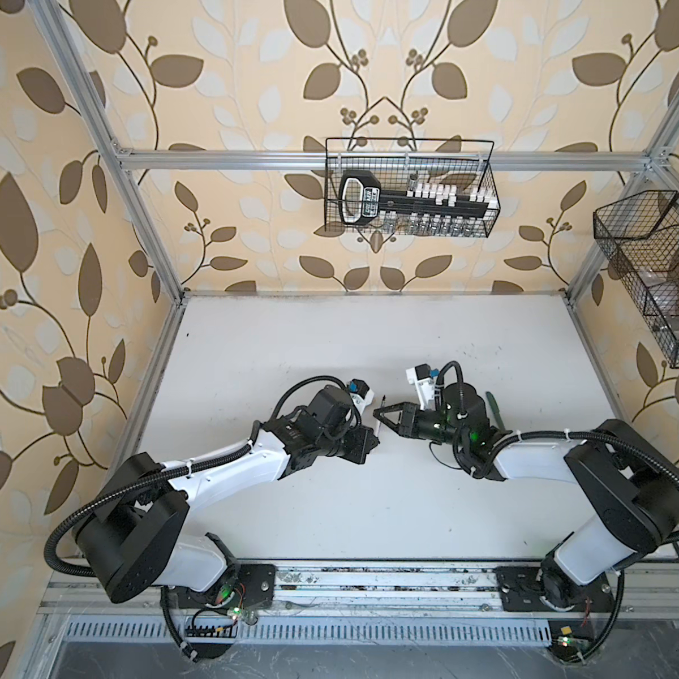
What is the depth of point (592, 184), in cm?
99.1
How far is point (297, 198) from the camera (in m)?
1.016
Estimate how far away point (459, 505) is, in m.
0.864
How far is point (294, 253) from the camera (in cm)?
115.6
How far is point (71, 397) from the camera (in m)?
0.817
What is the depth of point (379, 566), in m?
0.780
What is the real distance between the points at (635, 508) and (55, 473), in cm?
92.9
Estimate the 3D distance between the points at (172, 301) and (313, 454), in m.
0.831
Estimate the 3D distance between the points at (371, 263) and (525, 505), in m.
0.706
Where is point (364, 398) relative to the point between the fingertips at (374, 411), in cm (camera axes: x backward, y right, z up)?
8.0, -2.4, 3.9
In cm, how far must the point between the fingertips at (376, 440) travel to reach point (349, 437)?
11.8
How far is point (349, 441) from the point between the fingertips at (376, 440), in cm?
11.9
